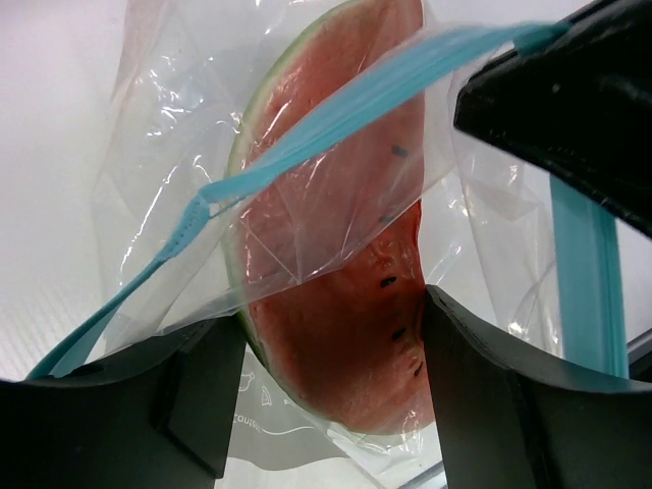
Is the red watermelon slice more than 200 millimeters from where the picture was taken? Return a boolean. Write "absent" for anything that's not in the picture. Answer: false
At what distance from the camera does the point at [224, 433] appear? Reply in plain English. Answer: 114 millimeters from the camera.
